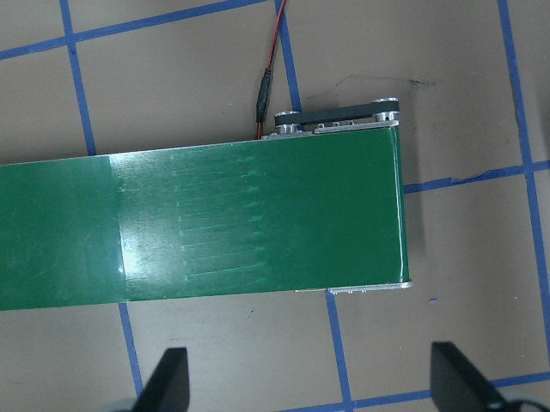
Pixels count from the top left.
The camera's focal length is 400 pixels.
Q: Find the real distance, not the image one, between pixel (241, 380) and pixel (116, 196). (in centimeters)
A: It comes to 26.2 cm.
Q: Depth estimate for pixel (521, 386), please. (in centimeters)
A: Maybe 46.1 cm.
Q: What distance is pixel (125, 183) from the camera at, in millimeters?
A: Estimated at 398 mm.
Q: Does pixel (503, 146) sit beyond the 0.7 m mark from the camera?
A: no
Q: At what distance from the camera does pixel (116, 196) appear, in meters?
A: About 0.400 m from the camera.
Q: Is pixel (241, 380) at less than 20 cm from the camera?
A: no
